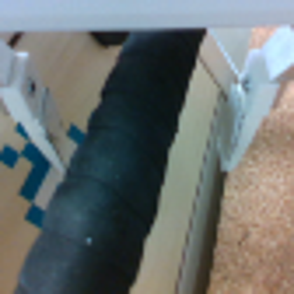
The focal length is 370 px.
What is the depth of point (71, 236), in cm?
10.2
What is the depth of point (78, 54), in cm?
20.8
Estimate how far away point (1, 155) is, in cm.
16.8
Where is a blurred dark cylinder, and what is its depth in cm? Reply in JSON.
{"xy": [113, 194], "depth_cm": 10.8}
